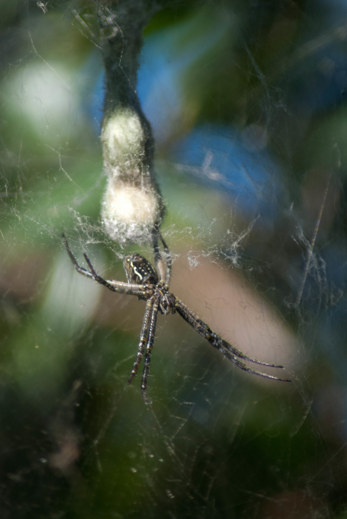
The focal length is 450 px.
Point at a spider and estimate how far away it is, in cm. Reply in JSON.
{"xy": [162, 303], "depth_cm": 8.3}
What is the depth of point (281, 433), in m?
0.077
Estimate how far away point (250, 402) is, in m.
0.077
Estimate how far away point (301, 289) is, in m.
0.087
